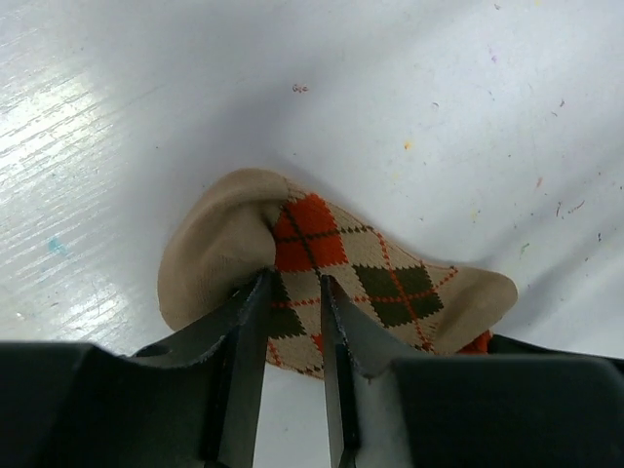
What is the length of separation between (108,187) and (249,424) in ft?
0.294

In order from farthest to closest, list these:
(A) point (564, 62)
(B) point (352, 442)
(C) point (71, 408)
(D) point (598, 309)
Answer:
(D) point (598, 309) → (A) point (564, 62) → (B) point (352, 442) → (C) point (71, 408)

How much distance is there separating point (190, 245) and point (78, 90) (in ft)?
0.197

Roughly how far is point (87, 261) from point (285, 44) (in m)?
0.105

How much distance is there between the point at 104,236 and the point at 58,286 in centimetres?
2.4

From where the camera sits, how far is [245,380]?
0.098 metres

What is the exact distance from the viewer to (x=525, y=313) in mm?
243

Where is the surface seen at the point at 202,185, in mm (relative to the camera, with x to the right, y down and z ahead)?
(-40, -19, 141)

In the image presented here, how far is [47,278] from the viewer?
0.131m

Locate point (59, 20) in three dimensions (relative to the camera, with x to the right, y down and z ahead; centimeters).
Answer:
(-7.3, -6.3, 11.0)

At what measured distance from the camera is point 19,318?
0.132m

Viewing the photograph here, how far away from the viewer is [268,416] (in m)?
0.190

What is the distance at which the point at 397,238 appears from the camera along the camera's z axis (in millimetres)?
184

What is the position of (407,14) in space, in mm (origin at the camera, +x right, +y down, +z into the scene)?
(38, -88, 150)

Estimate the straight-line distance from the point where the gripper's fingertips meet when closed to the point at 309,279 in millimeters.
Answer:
18

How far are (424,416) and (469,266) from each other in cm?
19.4

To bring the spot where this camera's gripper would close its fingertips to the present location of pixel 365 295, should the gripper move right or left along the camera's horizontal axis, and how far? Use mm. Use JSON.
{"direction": "right", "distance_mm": 32}

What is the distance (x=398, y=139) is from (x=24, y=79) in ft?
0.441

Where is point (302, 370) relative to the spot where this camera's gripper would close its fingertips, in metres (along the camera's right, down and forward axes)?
(0.002, 0.047, 0.034)

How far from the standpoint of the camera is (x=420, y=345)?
0.663 ft

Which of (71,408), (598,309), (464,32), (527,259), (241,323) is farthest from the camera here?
(598,309)

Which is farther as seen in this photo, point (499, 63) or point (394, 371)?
point (499, 63)

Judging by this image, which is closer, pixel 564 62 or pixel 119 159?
pixel 119 159

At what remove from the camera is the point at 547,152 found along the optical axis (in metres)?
0.204

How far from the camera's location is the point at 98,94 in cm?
12.0

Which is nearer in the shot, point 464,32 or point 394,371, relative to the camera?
point 394,371

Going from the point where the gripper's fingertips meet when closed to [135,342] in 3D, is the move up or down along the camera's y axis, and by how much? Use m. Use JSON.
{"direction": "down", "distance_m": 0.025}
